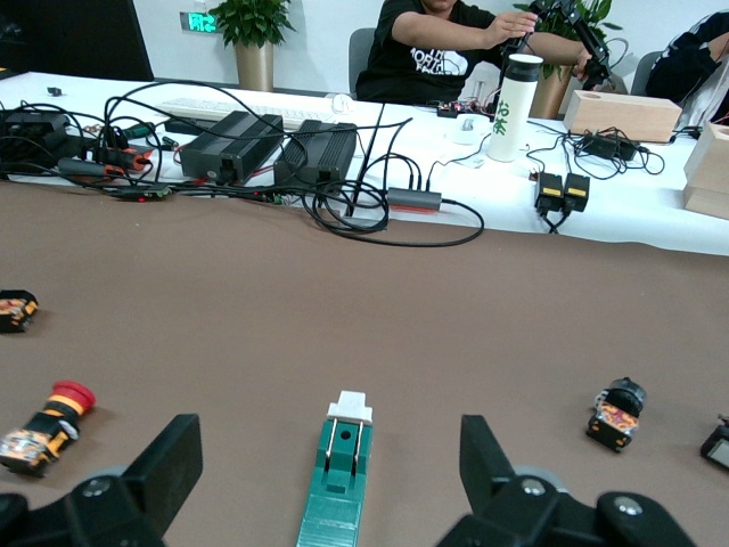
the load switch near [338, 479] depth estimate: 345 millimetres.
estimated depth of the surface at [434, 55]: 1605 millimetres.
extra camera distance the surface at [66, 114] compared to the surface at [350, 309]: 370 millimetres.
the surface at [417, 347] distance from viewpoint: 514 millimetres.
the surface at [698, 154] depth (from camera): 848 millimetres.
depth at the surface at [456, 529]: 86 millimetres.
